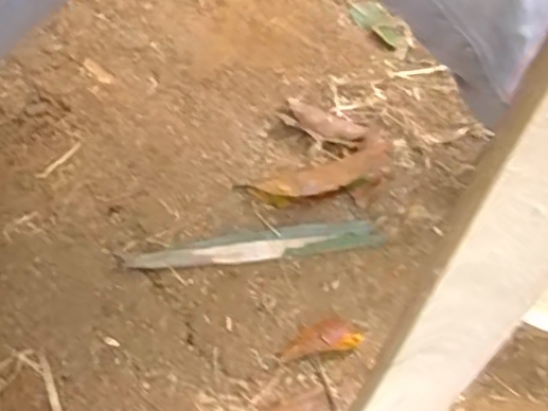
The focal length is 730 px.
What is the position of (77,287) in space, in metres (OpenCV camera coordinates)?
(-0.146, 0.061, 0.538)

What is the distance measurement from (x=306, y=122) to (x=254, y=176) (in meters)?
0.059

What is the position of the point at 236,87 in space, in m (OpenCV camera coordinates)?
(-0.030, -0.097, 0.595)

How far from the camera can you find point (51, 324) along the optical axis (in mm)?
525

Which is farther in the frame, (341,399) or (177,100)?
(177,100)

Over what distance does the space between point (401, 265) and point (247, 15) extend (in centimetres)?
24.6

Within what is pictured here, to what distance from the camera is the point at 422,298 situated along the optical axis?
25.7 centimetres

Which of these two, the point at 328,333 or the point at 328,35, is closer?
the point at 328,333

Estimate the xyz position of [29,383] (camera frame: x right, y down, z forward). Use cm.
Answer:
(-17.4, 12.7, 51.1)

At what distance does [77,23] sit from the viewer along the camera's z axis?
599 mm

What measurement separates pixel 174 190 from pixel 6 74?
0.553 ft

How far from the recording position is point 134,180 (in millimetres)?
567

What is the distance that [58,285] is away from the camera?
0.538m

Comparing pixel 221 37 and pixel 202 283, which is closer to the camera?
pixel 202 283

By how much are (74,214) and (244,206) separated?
5.15 inches

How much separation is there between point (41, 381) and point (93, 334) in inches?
1.91

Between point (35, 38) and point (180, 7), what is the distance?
0.404 ft

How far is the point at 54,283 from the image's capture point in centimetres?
53.8

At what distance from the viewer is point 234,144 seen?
22.88 inches

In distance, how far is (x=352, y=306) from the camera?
54.4 cm

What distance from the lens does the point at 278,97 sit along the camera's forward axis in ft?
1.940
